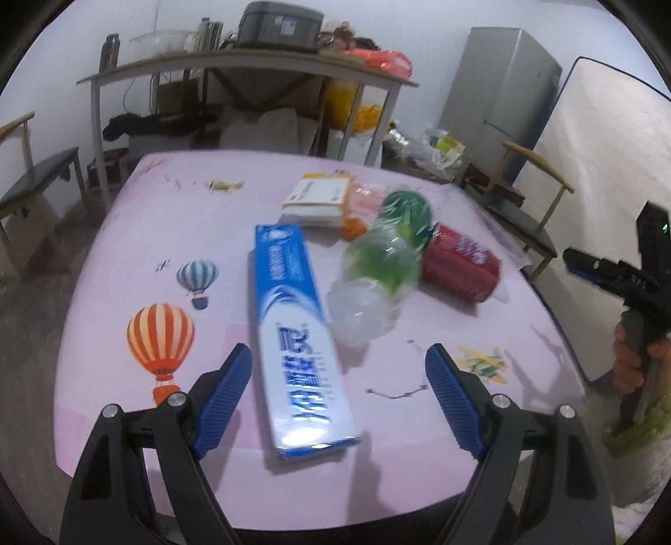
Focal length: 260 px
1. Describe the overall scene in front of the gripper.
A table with a pale pink, balloon-patterned surface holds a long box, a clear and green bottle, a can and a few other small items. Behind it are a cluttered grey table, chairs and a tall grey cabinet-like unit. On the right, a hand holds another black gripper device.
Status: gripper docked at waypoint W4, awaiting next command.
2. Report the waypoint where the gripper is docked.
W4
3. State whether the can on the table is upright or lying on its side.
Lying on its side
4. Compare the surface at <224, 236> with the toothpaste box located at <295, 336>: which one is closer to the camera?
the toothpaste box located at <295, 336>
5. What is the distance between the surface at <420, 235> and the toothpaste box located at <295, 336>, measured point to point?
165 mm
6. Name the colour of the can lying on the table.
Dark red
